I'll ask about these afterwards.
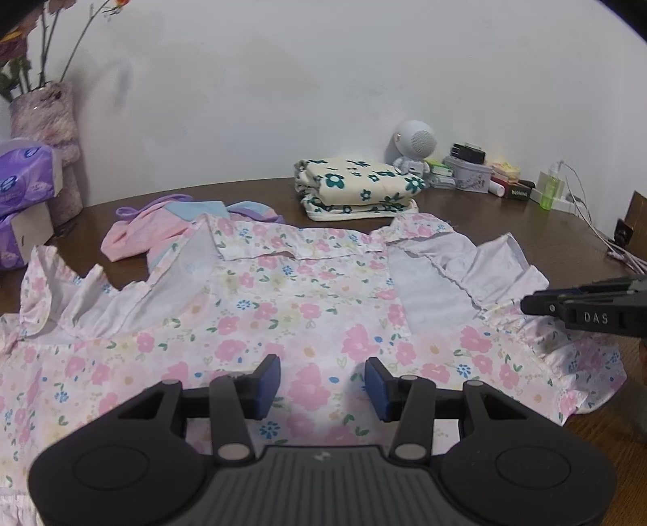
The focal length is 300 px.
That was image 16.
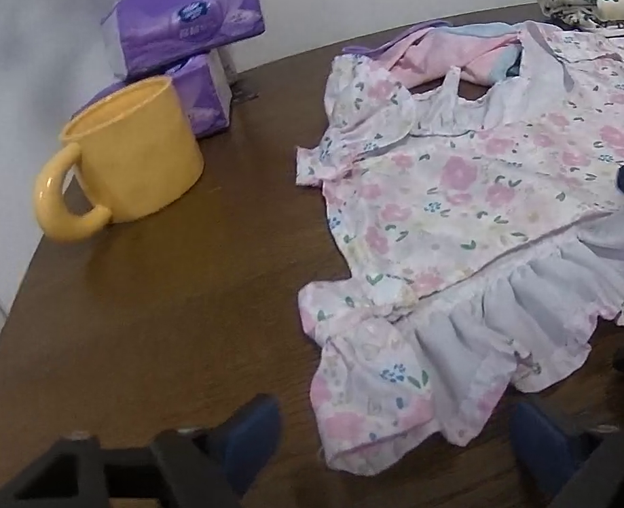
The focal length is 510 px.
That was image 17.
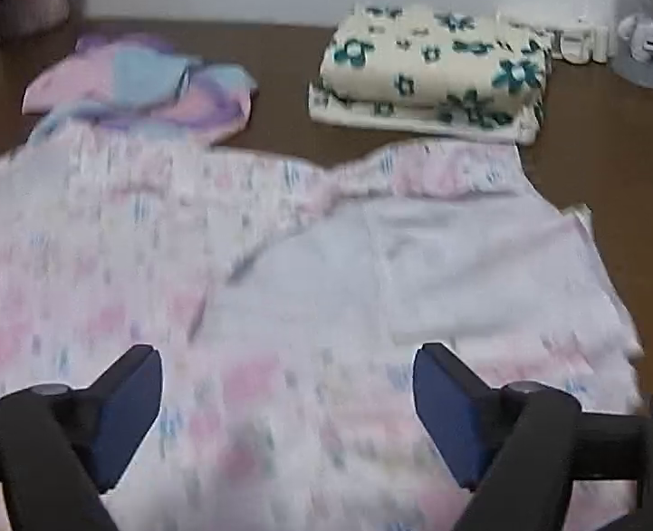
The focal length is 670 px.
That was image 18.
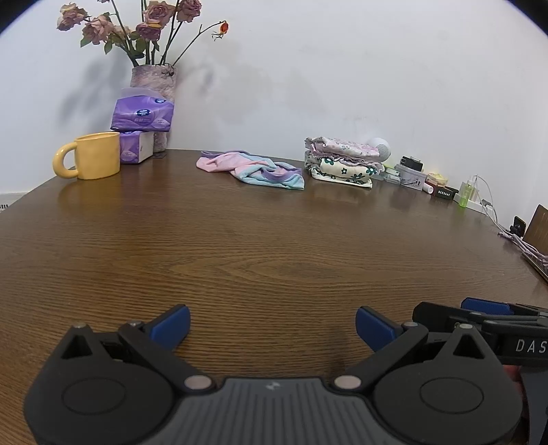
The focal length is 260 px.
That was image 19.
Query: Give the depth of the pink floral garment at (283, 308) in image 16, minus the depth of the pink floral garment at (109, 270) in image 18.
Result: -4.5 in
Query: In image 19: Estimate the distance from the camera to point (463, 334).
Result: approx. 2.9 in
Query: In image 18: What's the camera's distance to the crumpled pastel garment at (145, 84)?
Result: approx. 18.2 in
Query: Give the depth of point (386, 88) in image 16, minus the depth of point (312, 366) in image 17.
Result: 11.2 in
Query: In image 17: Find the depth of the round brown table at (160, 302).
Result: approx. 10.6 in
